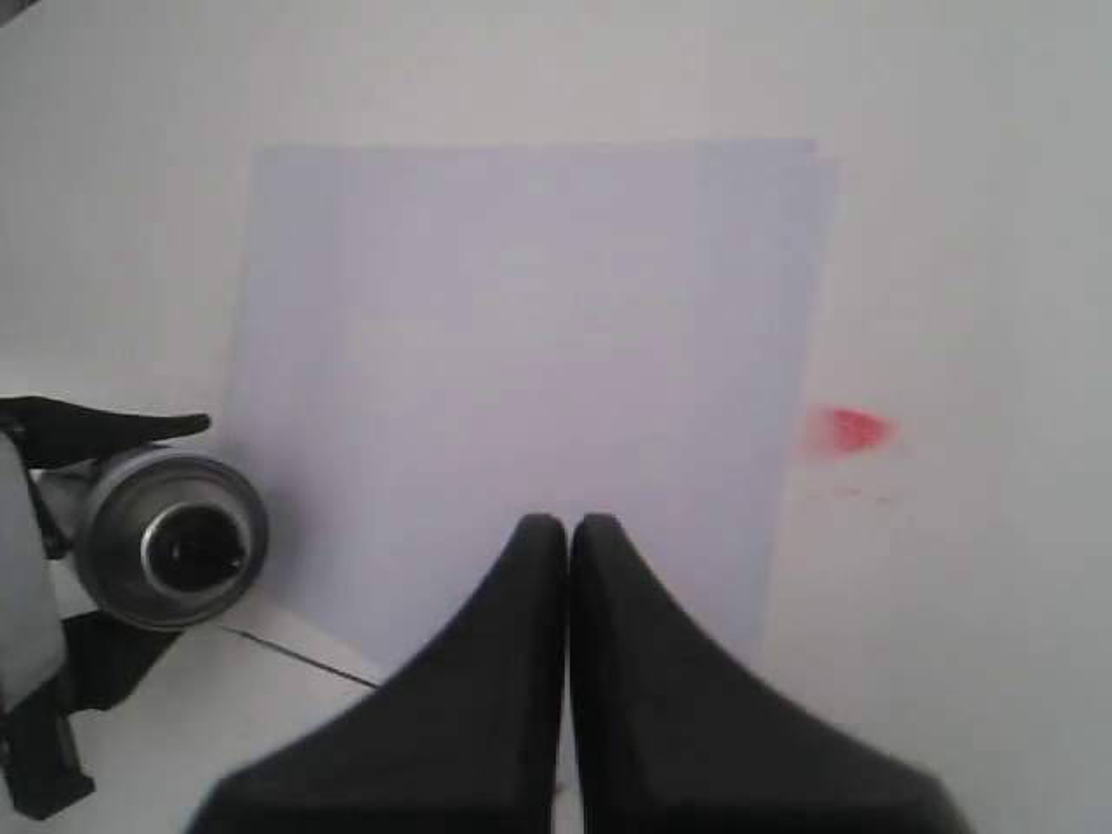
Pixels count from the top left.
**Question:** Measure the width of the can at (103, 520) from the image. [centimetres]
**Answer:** about 6 cm

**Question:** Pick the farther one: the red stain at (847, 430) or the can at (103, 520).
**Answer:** the can

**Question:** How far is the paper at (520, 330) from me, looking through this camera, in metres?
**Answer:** about 0.31 m

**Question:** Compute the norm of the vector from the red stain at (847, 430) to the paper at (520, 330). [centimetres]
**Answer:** about 12 cm

